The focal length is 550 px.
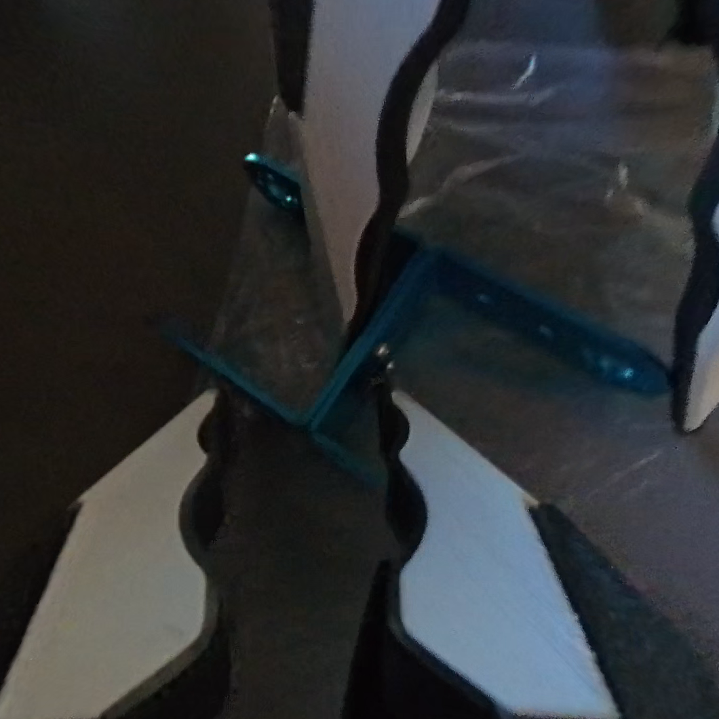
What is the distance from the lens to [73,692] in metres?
0.056

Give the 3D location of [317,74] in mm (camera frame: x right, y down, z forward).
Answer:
(-9, -54, 118)

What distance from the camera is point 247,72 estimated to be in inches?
7.99

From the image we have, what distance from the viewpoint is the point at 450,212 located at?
0.566 ft

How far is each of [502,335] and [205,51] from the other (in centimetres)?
14.7

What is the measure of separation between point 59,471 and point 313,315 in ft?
0.329

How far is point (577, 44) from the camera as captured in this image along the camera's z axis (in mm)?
180

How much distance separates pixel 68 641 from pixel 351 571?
0.307 ft

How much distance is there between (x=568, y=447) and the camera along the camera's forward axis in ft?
0.478

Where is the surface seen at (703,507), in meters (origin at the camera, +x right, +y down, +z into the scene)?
(0.082, 0.037, 0.136)

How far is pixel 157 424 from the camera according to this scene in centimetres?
17.1

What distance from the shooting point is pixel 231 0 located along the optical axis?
0.700 ft

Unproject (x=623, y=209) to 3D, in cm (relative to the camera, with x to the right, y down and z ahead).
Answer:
(6.9, -3.7, 16.3)

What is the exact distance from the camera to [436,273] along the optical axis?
0.504 ft

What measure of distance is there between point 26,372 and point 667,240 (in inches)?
8.00

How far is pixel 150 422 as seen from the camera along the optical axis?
0.561 ft

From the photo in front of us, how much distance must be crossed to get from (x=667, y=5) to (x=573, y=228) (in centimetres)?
6.8
